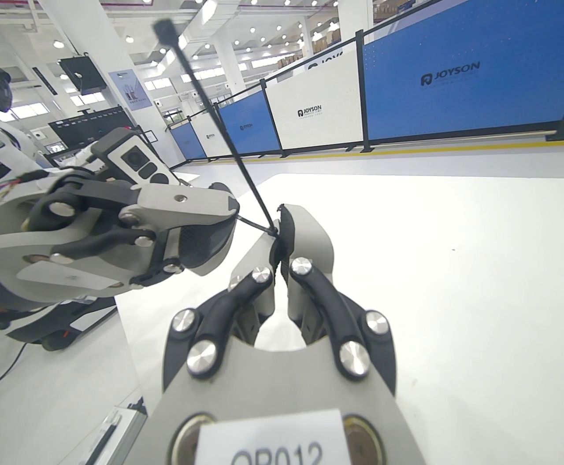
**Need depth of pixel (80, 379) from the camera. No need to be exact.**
1.1 metres

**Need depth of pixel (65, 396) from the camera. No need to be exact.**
1.0 metres

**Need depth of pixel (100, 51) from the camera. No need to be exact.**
3.8 metres

